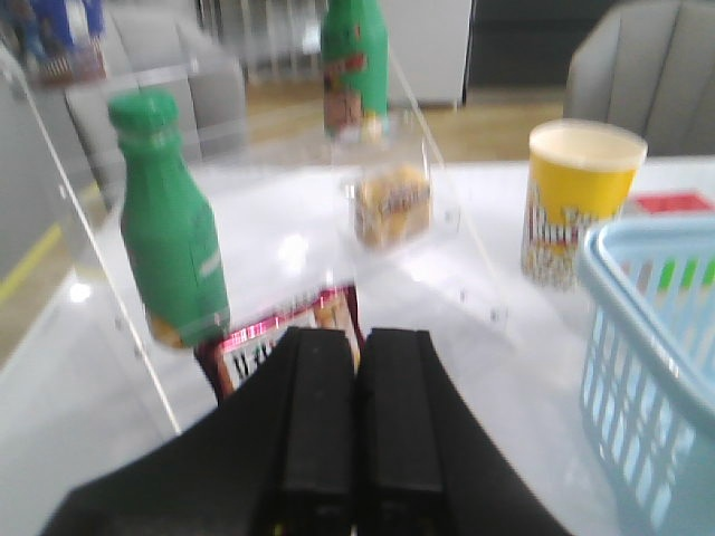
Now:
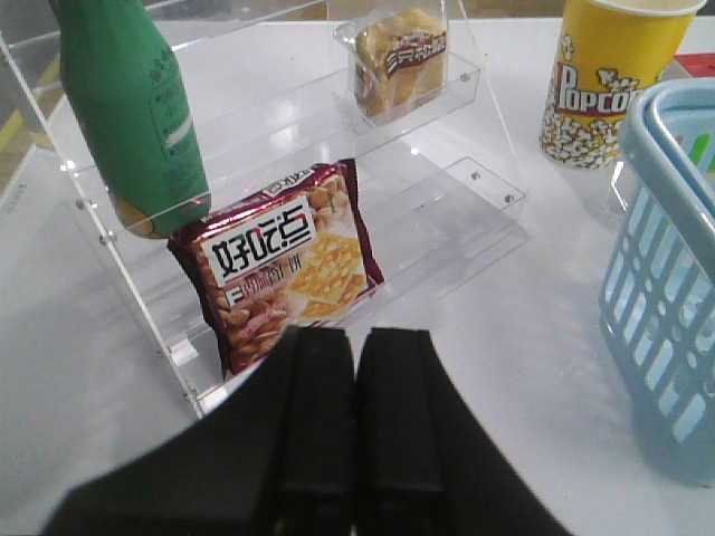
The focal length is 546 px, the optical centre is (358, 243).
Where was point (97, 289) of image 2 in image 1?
[121, 404]
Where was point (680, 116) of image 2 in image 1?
[626, 249]
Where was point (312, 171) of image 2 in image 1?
[318, 293]
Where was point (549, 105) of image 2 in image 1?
[525, 237]
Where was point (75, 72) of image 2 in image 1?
[133, 218]
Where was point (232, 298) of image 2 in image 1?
hidden
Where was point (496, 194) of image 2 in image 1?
[482, 311]
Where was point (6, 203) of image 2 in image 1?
[42, 327]
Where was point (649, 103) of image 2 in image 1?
[596, 240]
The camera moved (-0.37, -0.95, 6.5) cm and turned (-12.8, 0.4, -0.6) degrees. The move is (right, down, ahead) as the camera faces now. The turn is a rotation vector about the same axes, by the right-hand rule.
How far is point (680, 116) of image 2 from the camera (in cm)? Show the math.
Match in image 1: (626, 249)
Lens distortion: small
Corrected for the turn = (626, 249) rotated by (12.8, -0.4, 0.6) degrees = (628, 128)
Shift in x = 628 - 680 = -52 px
Pixels from centre = 628 - 358 = 270 px
Depth = (focal length × move right - pixels from centre × move ahead) / shift = (546 × (-0.37) - 270 × 6.5) / (-52) = (-202.02 - 1755) / (-52) = -1957.02 / (-52) = 37.6 cm
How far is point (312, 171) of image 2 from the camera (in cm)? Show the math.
Match in image 1: (318, 293)
Lens distortion: small
Corrected for the turn = (318, 293) rotated by (12.8, -0.4, 0.6) degrees = (314, 170)
Shift in x = 314 - 312 = 2 px, too small to triangulate
Estimated depth ≈ 39.8 cm
